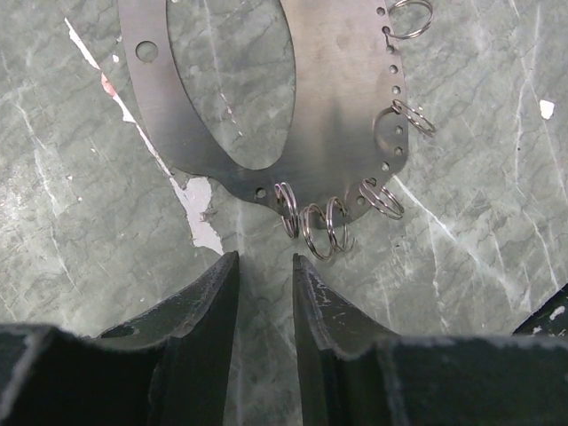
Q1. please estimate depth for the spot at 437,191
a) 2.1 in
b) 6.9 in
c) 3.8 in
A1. b) 6.9 in

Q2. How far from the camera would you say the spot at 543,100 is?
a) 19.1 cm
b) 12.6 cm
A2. a) 19.1 cm

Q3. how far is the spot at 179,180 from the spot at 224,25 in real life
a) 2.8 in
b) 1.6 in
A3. a) 2.8 in

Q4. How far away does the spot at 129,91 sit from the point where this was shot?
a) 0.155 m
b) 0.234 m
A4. a) 0.155 m

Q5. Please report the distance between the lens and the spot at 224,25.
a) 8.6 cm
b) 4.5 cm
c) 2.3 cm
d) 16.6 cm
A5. d) 16.6 cm

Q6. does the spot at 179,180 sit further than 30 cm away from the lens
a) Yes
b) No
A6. b) No

